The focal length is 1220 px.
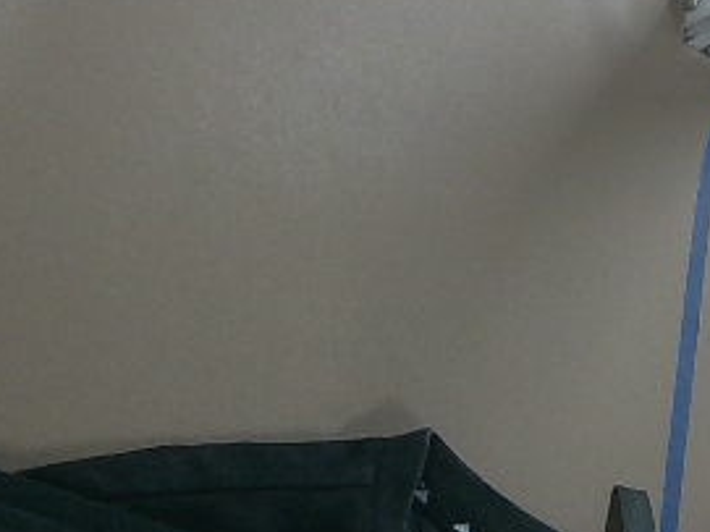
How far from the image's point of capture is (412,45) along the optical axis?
470 mm

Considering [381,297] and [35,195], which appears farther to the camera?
[381,297]

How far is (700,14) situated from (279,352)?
0.270m

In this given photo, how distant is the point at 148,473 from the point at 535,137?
21.5 centimetres

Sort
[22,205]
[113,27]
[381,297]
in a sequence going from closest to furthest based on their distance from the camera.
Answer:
1. [22,205]
2. [113,27]
3. [381,297]

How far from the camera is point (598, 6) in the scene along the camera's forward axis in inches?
20.92

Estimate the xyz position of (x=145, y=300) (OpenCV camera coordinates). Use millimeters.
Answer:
(-66, 11, 390)

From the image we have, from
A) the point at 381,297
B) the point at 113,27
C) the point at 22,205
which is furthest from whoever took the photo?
the point at 381,297

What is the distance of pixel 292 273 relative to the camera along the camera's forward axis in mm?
419

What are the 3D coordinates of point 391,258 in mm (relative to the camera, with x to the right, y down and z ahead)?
(13, -3, 442)

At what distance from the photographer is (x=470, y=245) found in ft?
1.520

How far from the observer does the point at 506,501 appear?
0.437 meters

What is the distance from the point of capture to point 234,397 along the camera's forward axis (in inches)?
15.68

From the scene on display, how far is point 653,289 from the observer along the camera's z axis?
512mm

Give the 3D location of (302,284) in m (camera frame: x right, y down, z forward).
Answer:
(-0.018, 0.006, 0.421)

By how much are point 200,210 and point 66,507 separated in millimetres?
104

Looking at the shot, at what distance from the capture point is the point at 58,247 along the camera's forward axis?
0.380m

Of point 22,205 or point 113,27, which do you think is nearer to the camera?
point 22,205

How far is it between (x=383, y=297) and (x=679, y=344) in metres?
0.151

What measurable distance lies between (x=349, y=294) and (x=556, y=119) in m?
0.134

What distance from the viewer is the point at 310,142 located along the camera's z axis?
17.14 inches

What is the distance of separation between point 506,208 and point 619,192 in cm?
6.5

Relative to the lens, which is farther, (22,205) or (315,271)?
(315,271)
